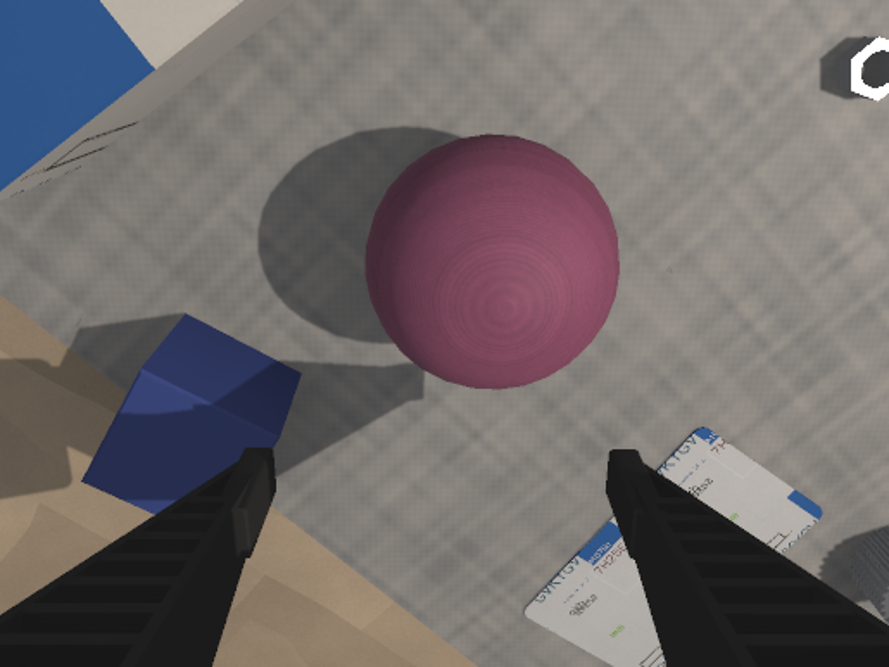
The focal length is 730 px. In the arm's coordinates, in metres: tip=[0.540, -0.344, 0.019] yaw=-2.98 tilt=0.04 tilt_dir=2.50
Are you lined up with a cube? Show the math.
Cube: pixel (190, 417)
Where the gripper would land: (436, 352)
Gap right in the picture ≈ -0.058 m
Gap up in the picture ≈ 0.000 m
Picture right, in the arm's axes = (cos(yaw), sin(yaw)) = (cos(-2.98), sin(-2.98)) = (-0.987, -0.161)
Picture up, in the arm's axes = (-sin(yaw), cos(yaw)) = (0.161, -0.987)
Move = gap right × picture right + gap up × picture up = -0.058 × (-0.987, -0.161) + 0.000 × (0.161, -0.987) = (0.057, 0.009) m
Goal = tip + move = (0.540, -0.344) + (0.057, 0.009) = (0.597, -0.335) m
Distance to move = √(0.057² + 0.009²) = 0.058 m
Lined up (within 0.02 m)? 0.058 ≥ 0.02, so no
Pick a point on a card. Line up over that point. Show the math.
Card: pixel (608, 579)
Where the gripper would land: (436, 352)
Gap right in the picture ≈ 0.055 m
Gap up in the picture ≈ -0.080 m
Picture right, in the arm's axes = (cos(yaw), sin(yaw)) = (cos(-2.98), sin(-2.98)) = (-0.987, -0.161)
Picture up, in the arm's axes = (-sin(yaw), cos(yaw)) = (0.161, -0.987)
Move = gap right × picture right + gap up × picture up = 0.055 × (-0.987, -0.161) + (-0.080) × (0.161, -0.987) = (-0.067, 0.070) m
Goal = tip + move = (0.540, -0.344) + (-0.067, 0.070) = (0.473, -0.274) m
Distance to move = √((-0.067)² + 0.070²) = 0.097 m
Lined up to begin with (within 0.02 m)? 0.097 ≥ 0.02, so no
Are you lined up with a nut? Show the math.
Nut: pixel (886, 73)
Where the gripper would land: (436, 352)
Gap right in the picture ≈ 0.110 m
Gap up in the picture ≈ 0.075 m
Picture right, in the arm's axes = (cos(yaw), sin(yaw)) = (cos(-2.98), sin(-2.98)) = (-0.987, -0.161)
Picture up, in the arm's axes = (-sin(yaw), cos(yaw)) = (0.161, -0.987)
Move = gap right × picture right + gap up × picture up = 0.110 × (-0.987, -0.161) + 0.075 × (0.161, -0.987) = (-0.096, -0.092) m
Goal = tip + move = (0.540, -0.344) + (-0.096, -0.092) = (0.444, -0.436) m
Distance to move = √((-0.096)² + (-0.092)²) = 0.133 m
Lined up (within 0.02 m)? 0.133 ≥ 0.02, so no
